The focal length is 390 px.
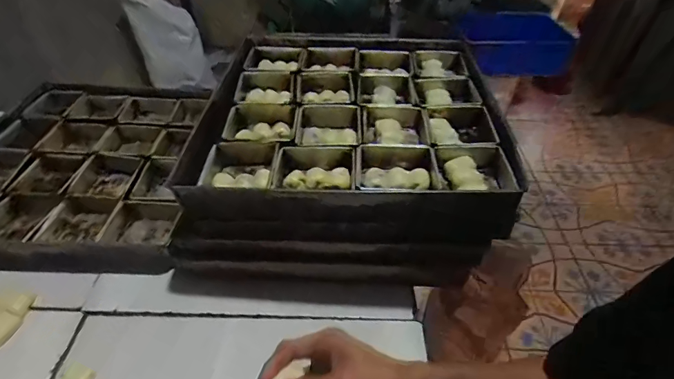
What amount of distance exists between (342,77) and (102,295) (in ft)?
1.775

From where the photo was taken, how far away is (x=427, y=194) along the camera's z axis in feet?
1.548

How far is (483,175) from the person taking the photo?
557mm

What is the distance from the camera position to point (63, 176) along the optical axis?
75.4 cm

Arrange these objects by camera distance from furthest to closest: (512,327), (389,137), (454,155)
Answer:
(512,327)
(389,137)
(454,155)

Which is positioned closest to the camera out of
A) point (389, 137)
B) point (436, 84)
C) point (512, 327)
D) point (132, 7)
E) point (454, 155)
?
point (454, 155)

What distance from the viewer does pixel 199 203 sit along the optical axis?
1.700 ft

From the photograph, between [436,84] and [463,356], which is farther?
[463,356]

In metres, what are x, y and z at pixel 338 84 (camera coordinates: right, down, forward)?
(0.003, -0.198, 0.744)

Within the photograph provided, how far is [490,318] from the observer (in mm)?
1097

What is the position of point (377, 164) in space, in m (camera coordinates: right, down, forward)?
(0.060, -0.037, 0.584)

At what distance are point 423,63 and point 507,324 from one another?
75.6cm

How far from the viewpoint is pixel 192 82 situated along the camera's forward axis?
8.124ft

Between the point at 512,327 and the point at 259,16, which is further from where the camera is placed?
the point at 259,16

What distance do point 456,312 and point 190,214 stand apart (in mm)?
867

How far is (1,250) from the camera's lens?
24.22 inches

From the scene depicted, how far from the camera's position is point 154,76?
7.902 ft

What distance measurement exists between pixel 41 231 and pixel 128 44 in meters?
1.994

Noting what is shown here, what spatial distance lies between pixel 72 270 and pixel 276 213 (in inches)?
15.59

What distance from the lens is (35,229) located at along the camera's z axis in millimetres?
629

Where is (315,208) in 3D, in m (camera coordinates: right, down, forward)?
(-0.027, 0.024, 0.505)

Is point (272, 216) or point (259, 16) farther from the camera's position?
point (259, 16)

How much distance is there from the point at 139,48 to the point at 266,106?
6.755ft
